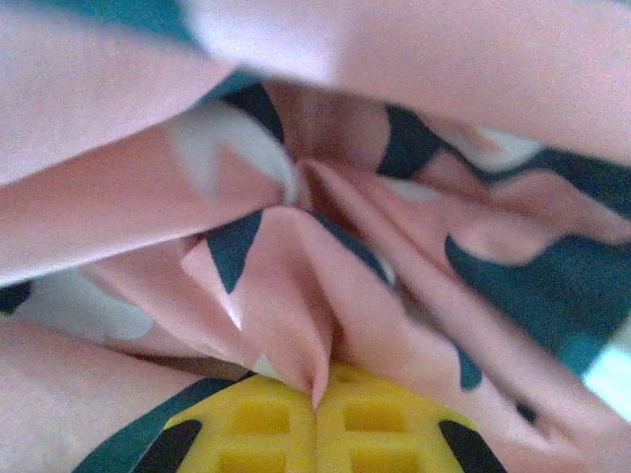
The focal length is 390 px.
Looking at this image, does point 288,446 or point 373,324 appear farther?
point 373,324

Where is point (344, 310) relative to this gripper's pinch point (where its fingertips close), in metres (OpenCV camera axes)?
(0.005, -0.019, -0.012)

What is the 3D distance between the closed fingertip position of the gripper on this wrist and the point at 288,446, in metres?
0.036

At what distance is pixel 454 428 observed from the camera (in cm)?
6.1

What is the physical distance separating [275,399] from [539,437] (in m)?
0.064

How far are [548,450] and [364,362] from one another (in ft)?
0.159

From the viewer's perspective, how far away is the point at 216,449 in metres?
0.057

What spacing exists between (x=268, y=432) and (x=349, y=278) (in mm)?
33

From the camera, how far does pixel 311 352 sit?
0.076 metres

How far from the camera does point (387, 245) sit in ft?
0.289

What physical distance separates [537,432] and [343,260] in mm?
62

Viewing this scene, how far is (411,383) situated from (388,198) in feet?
0.138

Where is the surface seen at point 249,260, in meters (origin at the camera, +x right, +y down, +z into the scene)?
(-0.014, 0.006, 0.078)

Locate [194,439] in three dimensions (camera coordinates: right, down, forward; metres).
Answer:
(-0.019, 0.031, 0.058)

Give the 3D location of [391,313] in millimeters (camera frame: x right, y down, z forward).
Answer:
(15, 17, 81)

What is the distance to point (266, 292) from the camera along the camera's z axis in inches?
3.02

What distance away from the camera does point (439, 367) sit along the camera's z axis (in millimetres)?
83

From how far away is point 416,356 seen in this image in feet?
0.272

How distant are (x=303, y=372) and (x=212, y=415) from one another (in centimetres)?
2.1

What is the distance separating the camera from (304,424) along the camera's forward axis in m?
0.063

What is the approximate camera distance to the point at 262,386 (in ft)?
0.247

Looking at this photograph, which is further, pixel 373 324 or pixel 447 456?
pixel 373 324
